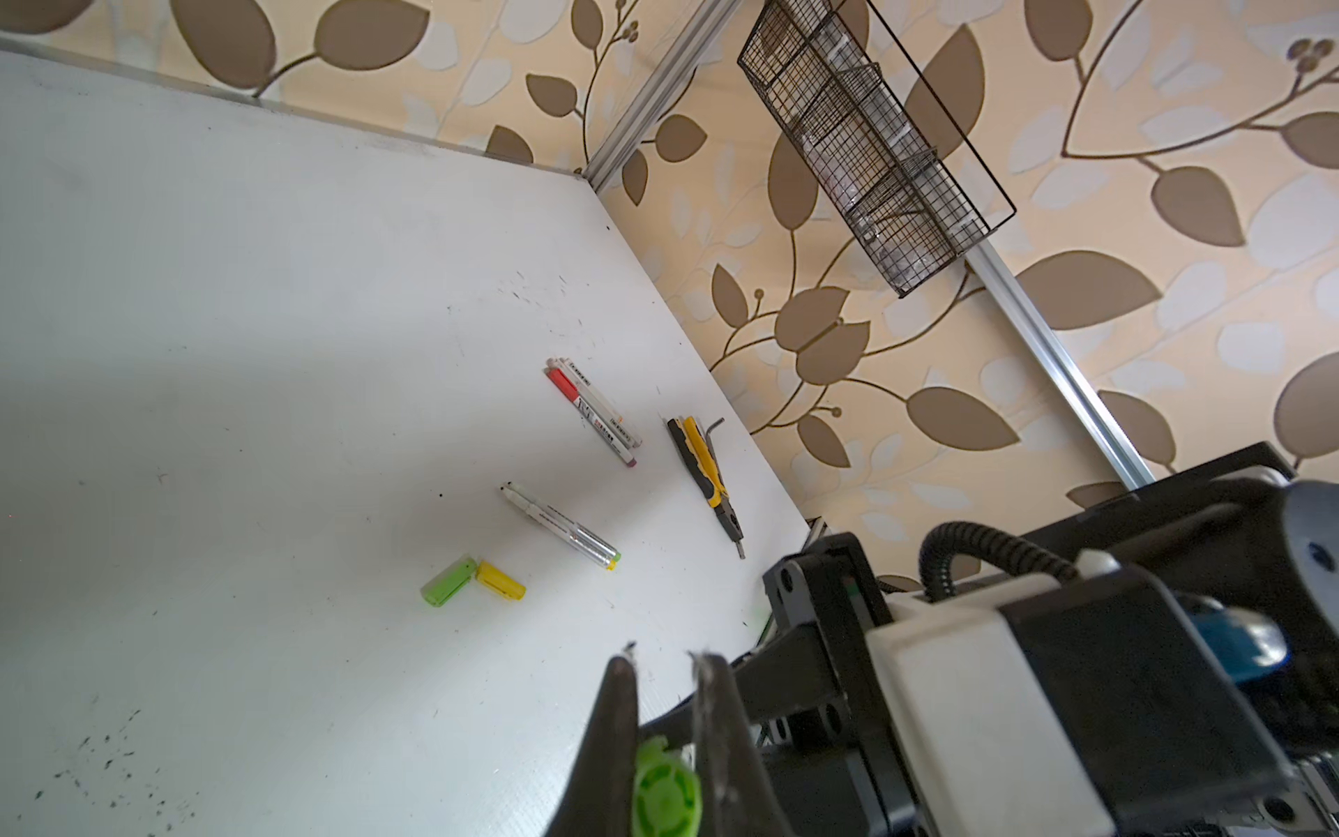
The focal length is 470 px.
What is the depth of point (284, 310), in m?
0.362
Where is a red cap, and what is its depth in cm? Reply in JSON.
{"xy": [563, 382], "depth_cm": 53.1}
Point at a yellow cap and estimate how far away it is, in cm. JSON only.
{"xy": [499, 579], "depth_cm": 36.9}
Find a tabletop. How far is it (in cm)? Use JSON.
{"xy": [217, 363], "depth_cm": 31.5}
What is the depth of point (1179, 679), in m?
0.069
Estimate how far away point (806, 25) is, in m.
0.633
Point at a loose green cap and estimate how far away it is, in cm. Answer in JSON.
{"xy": [448, 579], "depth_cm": 34.4}
